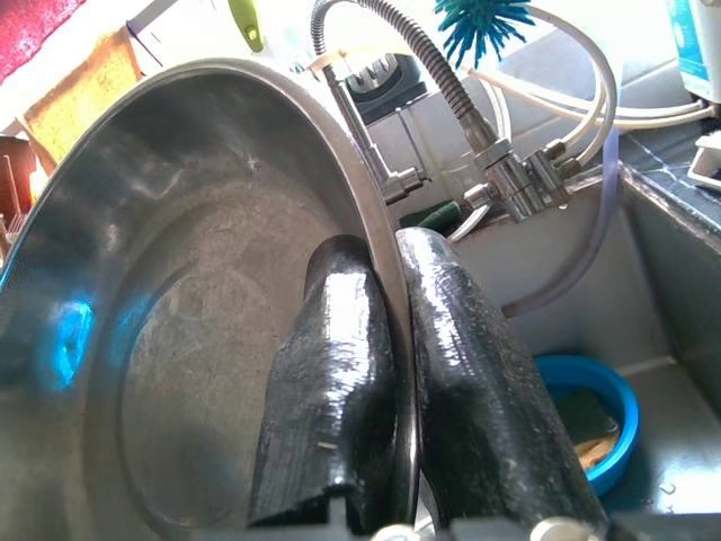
Operator: Depth of the spot at pixel (694, 139) from the viewer in metres? Roughly is fine.
Robot: Somewhere near 0.34 m.
Operator: Determine whether the spot at pixel (605, 384) is located at a distance greater than 0.74 m from the camera.
Robot: no
Operator: distance camera the spot at pixel (325, 248)
(Unit: metres) Roughly is fine.
Robot: It's roughly 0.08 m from the lens.
Operator: Checking: how far is the spot at pixel (441, 45) from my camera right now in metres? Roughly is fine.
Robot: 0.29 m from the camera.
Operator: is the camera less than 0.2 m away from the spot at pixel (282, 83)
Robot: yes
Operator: What is the distance between the camera and the spot at pixel (613, 307) in metres? Roughly is fine.
Robot: Roughly 0.45 m from the viewpoint.
Operator: What depth does the camera see the spot at pixel (665, 33) at in metres? Roughly is fine.
Robot: Its depth is about 0.38 m.
Operator: Tell me how far it is between the spot at pixel (441, 45) and the spot at pixel (282, 83). (Unit: metres) Roughly is fine.
Robot: approx 0.23 m
